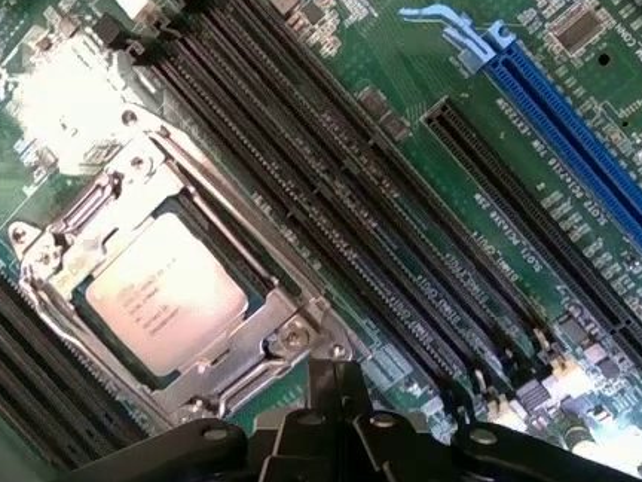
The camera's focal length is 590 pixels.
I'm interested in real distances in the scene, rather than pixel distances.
how far between pixel (605,423) and pixel (225,48)
Roughly is fine. Spell it out. one hundred fifty-four millimetres
What's the distance to pixel (225,48) from the camera position? Roughly is fine. Spell it out. one hundred sixty millimetres
Can you tell if pixel (605,423) is more than 75 millimetres away from the camera? Return a boolean. true
How far does the camera sit from pixel (433,200)? Roughly is fine. Spell it out. one hundred sixty-one millimetres
Give the depth of pixel (458,234) relative to the camera. Roughly is fine. Spell it out. one hundred sixty-three millimetres
